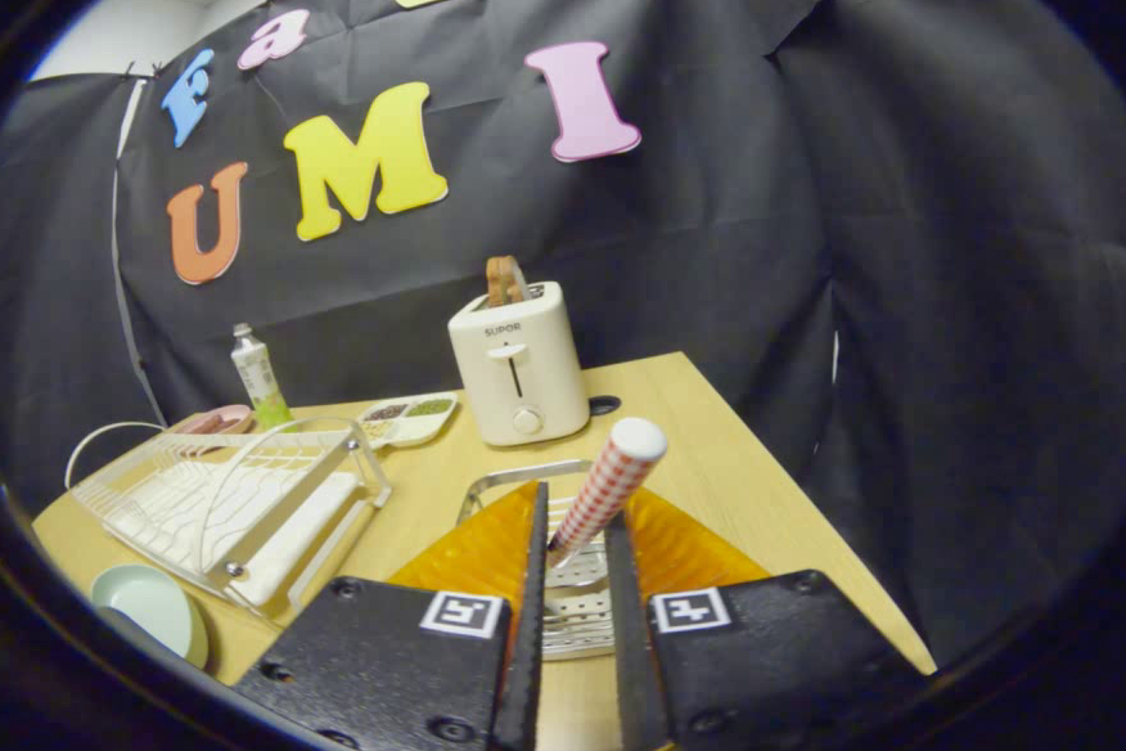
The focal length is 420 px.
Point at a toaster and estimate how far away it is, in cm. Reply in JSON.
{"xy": [518, 369], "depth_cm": 39.8}
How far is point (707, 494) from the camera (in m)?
0.280
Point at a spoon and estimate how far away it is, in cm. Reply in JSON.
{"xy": [607, 485], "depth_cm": 8.8}
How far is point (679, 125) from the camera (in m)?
0.681
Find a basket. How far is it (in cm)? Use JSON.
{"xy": [570, 593], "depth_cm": 18.5}
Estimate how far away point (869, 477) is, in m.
0.613
